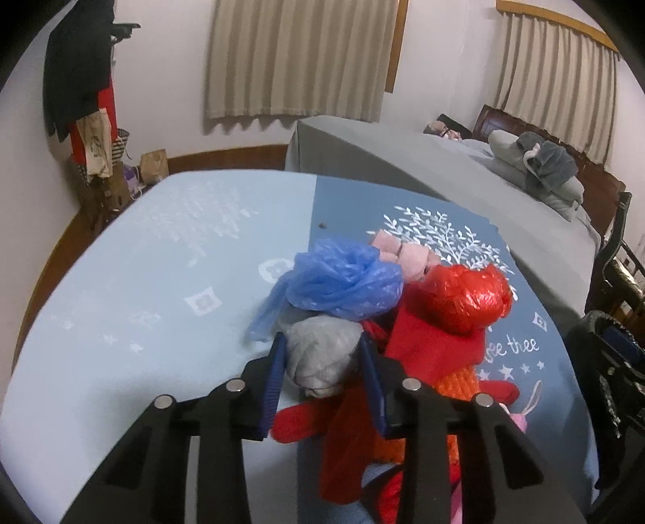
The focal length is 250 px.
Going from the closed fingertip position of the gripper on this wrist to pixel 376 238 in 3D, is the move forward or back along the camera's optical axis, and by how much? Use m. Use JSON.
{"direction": "forward", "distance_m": 0.063}

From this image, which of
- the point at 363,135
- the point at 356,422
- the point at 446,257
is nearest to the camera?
the point at 356,422

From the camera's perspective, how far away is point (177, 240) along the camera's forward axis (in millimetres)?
224

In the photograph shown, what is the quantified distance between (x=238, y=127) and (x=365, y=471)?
209.5 cm

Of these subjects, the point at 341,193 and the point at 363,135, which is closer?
the point at 341,193

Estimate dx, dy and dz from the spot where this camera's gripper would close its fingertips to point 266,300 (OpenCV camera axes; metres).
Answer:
(-0.041, -0.015, 0.050)

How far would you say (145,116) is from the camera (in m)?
1.180

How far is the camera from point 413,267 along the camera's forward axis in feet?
0.601

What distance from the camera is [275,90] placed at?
4.830 feet

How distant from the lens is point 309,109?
5.589 feet

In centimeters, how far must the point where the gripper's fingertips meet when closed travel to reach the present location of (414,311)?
6.1

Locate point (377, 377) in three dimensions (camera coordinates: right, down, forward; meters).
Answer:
(0.020, 0.037, 0.082)

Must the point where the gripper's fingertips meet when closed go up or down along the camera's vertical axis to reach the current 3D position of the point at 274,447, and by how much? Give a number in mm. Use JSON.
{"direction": "down", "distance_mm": 59}

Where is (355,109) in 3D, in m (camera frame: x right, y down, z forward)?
(0.300, -1.481, 1.855)

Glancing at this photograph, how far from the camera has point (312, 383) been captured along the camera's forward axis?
10.3cm

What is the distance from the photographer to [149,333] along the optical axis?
0.470ft

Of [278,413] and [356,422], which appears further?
[278,413]

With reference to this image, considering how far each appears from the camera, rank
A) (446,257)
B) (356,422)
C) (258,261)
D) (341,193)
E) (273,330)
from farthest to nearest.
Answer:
(341,193)
(446,257)
(258,261)
(273,330)
(356,422)

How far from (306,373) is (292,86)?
2087 mm

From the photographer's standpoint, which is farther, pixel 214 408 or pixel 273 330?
pixel 273 330

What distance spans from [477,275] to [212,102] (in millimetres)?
1953

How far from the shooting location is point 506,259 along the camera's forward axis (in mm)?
287

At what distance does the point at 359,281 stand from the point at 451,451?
0.100 metres

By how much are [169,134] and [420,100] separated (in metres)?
2.506

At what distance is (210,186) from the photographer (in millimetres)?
323

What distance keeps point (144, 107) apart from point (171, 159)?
516mm

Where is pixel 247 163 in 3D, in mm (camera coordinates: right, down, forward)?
(-620, -913, 1825)
